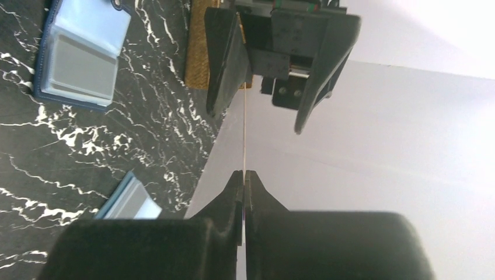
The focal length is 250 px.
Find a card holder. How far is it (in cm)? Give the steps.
Position in the image: (86, 25)
Edges: (41, 41), (117, 58)
Size in the image = sqrt((117 - 41)**2 + (58 - 41)**2) = 78 px
Physical size ~ 9.5 cm
Distance = focal length * physical size / size in the image = 250 * 9.5 / 78 = 30.4 cm
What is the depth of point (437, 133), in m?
0.763
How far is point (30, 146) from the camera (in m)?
0.289
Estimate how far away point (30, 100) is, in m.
0.278
